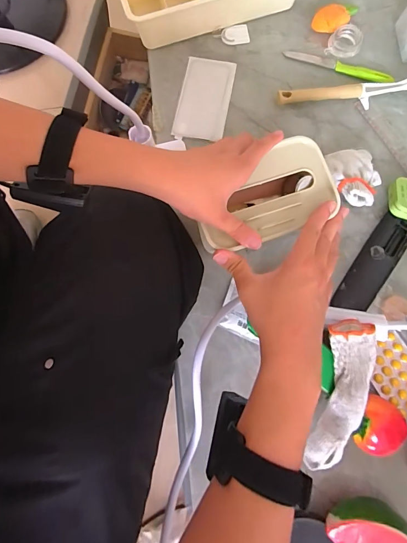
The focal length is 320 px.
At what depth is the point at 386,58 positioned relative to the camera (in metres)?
0.465

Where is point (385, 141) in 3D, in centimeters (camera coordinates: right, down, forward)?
(29.0, -21.1, 46.8)

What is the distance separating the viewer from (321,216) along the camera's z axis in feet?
1.189

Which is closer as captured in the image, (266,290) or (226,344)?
(266,290)

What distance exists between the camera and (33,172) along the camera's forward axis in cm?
24.4

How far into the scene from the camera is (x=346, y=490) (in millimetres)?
480

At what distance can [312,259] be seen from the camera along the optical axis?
346 millimetres

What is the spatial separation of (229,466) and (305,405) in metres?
0.076

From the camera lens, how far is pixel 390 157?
468mm

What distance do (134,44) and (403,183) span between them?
1.971 feet

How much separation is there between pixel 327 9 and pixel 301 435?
59.0cm

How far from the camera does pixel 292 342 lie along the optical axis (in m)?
0.306

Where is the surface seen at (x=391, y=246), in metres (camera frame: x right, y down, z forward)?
(0.267, -0.045, 0.458)

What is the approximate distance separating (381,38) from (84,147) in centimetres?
55.5

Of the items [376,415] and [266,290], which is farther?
[376,415]

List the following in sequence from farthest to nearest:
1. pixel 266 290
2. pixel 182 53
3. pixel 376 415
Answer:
pixel 182 53 > pixel 376 415 > pixel 266 290

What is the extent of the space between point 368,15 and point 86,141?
55.6 cm

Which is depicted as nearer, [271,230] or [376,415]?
[271,230]

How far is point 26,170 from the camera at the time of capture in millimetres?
241

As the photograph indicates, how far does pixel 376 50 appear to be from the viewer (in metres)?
0.466

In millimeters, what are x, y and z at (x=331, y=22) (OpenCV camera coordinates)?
(213, -413, 437)

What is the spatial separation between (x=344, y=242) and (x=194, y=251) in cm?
22.4

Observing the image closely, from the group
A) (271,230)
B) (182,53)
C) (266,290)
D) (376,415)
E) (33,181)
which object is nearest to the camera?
(33,181)
